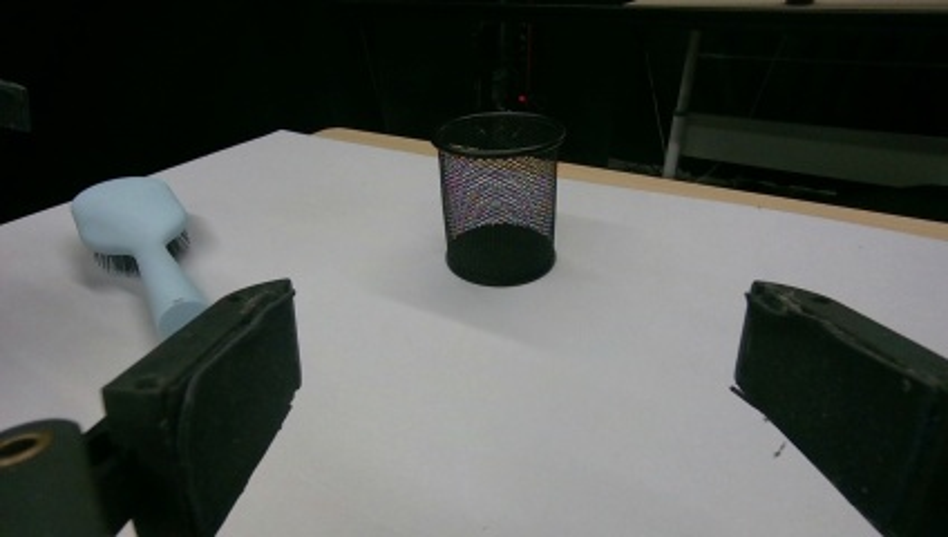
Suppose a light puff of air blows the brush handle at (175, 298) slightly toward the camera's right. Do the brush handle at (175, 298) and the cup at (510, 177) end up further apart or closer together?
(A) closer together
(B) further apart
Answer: (A) closer together
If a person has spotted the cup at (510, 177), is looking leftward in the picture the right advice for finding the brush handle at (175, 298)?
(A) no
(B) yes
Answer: (B) yes
